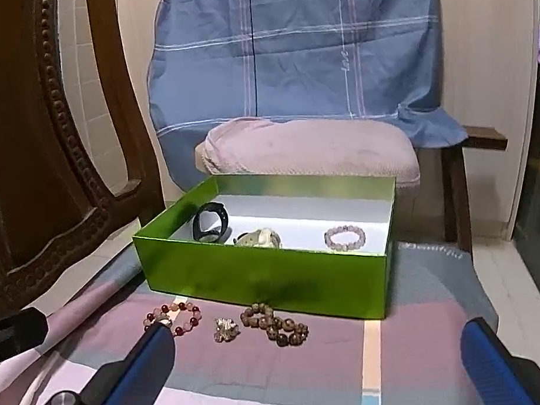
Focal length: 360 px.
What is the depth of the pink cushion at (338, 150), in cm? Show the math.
True size ≈ 37.2 cm
Edges: (205, 140), (416, 156)
Apparent size = √((416 - 205)² + (156 - 140)²) = 212 px
Distance from the camera = focal length × true size / apparent size = 360 × 37.2 / 212 = 63.2 cm
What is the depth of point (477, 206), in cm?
123.6
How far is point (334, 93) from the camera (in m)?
1.07
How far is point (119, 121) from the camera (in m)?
0.42
